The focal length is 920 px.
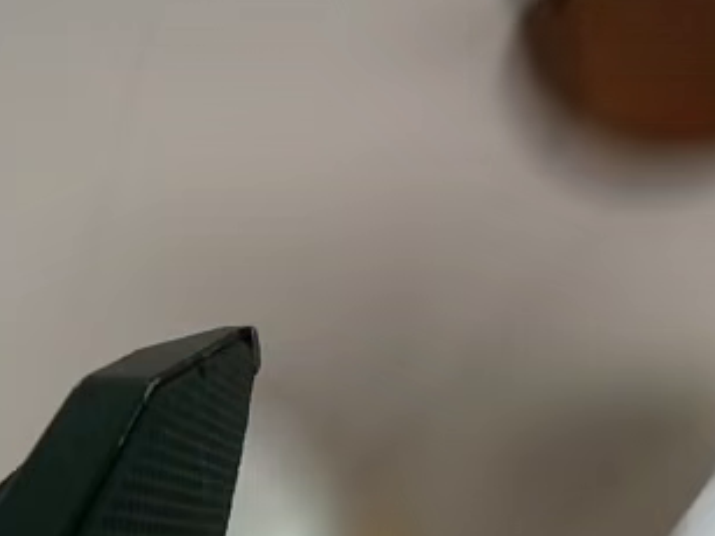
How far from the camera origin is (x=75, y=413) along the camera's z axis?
0.076 metres

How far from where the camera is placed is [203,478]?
3.49 inches

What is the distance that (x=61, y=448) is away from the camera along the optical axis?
0.072m

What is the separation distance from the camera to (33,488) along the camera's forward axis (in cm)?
6.8
